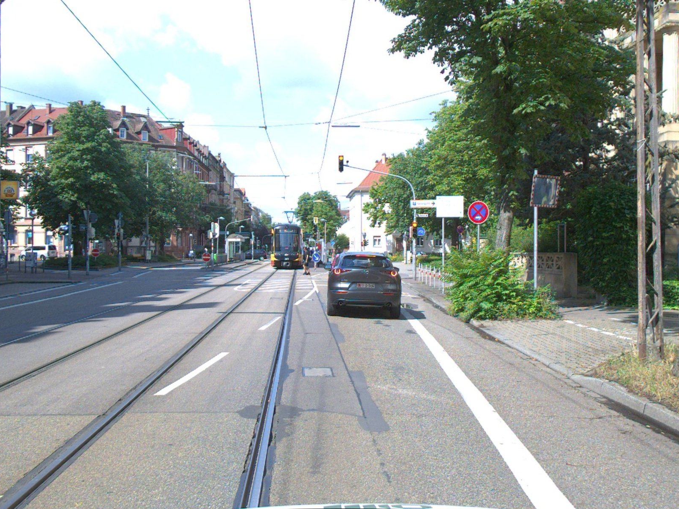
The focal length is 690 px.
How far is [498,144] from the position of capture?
1692cm

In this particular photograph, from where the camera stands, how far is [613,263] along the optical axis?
18519 mm

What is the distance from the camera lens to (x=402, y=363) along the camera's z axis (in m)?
9.72

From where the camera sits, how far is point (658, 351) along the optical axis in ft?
27.9

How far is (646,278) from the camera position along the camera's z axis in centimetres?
871

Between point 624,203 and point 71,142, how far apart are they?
164 ft

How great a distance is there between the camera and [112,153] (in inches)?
2368

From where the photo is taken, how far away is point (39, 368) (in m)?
8.84

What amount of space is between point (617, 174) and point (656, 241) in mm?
14536

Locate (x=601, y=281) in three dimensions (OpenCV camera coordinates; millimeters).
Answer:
(7218, 715, 18876)

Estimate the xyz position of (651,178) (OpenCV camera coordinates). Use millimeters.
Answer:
(3993, -927, 8756)

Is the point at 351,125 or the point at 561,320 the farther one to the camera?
the point at 351,125

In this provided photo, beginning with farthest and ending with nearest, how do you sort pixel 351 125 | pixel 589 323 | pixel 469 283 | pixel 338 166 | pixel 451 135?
pixel 451 135 > pixel 351 125 > pixel 338 166 > pixel 469 283 > pixel 589 323

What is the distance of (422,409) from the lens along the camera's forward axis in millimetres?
6858

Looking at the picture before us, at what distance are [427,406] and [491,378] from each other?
2.10 metres

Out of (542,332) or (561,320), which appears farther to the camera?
(561,320)

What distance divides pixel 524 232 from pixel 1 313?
19.9 meters

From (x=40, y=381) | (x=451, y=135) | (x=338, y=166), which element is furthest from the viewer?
(x=451, y=135)

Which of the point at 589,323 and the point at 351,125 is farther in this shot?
the point at 351,125

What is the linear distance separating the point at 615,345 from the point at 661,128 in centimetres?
415

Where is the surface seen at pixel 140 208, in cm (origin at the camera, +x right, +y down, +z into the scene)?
(-1958, -430, 6745)

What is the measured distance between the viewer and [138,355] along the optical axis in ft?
32.6

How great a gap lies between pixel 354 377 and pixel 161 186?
6905cm
